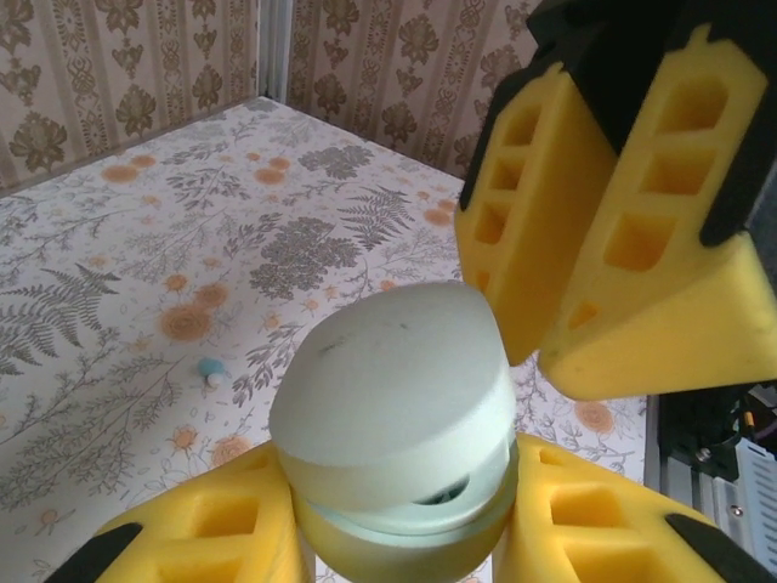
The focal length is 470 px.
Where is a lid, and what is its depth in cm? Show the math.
Pixel: (395, 401)
Edge pixels: (272, 436), (507, 363)
Apparent span = sqrt((507 - 272)^2 + (436 - 363)^2) = 246 px
Real span ≈ 3.8 cm
Distance from the camera = focal length * real span / apparent span = 470 * 3.8 / 246 = 7.3 cm
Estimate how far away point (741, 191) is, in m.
0.066
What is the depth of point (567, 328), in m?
0.085
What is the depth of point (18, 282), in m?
0.430
